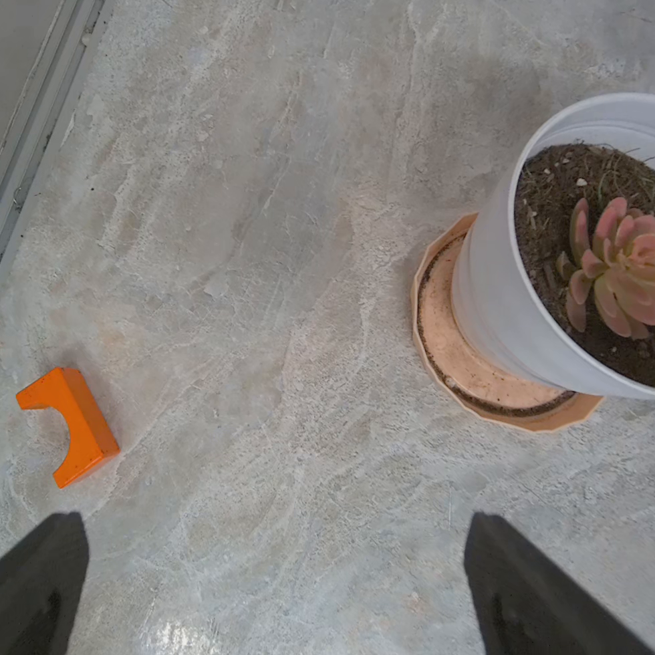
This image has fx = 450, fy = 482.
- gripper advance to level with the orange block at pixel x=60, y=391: 14.5 cm
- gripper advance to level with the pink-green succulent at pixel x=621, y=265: 12.5 cm
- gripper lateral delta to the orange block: Left 12.7 cm
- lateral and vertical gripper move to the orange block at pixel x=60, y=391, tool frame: Left 12.7 cm and down 8.8 cm
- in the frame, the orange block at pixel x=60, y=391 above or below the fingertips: Above
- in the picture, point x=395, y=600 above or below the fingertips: Below
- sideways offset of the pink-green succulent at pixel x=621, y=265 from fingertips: Right 16.1 cm
